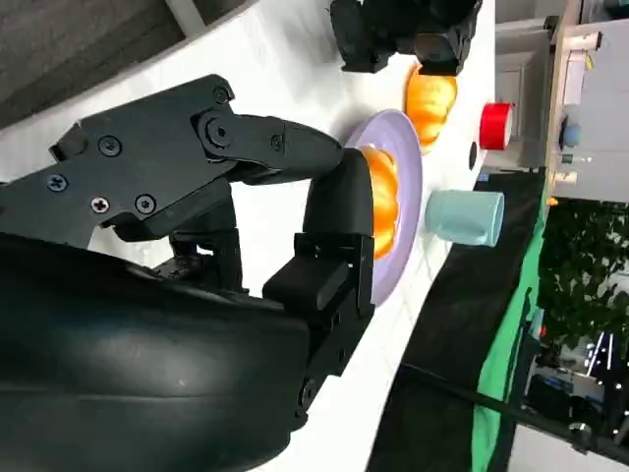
Prompt: Give the depth of the point at (340, 60) relative to the camera.
(a) 318 mm
(b) 164 mm
Response: (a) 318 mm

Prompt: What's the distance from my viewpoint to the point at (529, 64)?
(a) 1930 mm
(b) 3522 mm
Response: (a) 1930 mm

Prompt: Which is farther away in this picture, the light blue mug at (464, 219) or the red cylinder at (496, 125)?
(a) the red cylinder
(b) the light blue mug
Response: (a) the red cylinder

Prompt: please estimate depth for the point at (518, 162)
(a) 3649 mm
(b) 2245 mm
Response: (b) 2245 mm

Prompt: Depth reading at the point at (465, 307)?
(a) 575 mm
(b) 959 mm
Response: (b) 959 mm

Prompt: Distance from camera to the point at (561, 265): does it exceed 2000 mm?
(a) Yes
(b) No
Response: (a) Yes

